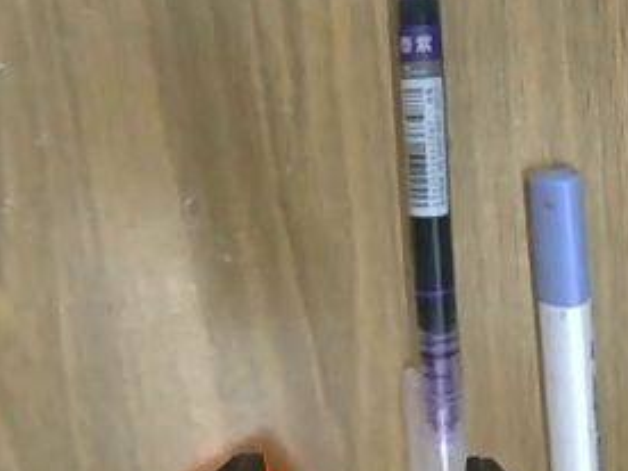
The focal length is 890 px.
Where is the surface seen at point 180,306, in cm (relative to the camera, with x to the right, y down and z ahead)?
(-3.1, 1.7, 21.3)

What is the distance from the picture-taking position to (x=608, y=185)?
8.18 inches

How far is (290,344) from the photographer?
0.706 feet

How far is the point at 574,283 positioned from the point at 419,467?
0.061 m

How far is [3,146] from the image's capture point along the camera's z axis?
0.204 meters

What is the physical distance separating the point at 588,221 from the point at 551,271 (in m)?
0.016

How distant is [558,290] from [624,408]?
0.042 m

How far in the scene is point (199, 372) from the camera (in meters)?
0.216

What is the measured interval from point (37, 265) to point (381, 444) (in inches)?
3.63

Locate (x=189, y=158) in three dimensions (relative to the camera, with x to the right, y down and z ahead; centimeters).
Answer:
(-2.7, -1.6, 20.5)

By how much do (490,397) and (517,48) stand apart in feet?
0.274

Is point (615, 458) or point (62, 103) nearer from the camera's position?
point (62, 103)

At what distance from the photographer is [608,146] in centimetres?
20.6

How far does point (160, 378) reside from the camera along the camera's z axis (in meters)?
0.216

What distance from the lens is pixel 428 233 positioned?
0.659ft

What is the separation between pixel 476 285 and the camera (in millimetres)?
213

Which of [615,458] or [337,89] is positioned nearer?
[337,89]

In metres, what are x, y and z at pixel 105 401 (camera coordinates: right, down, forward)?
(-0.050, 0.040, 0.218)

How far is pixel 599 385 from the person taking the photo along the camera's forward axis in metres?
0.219
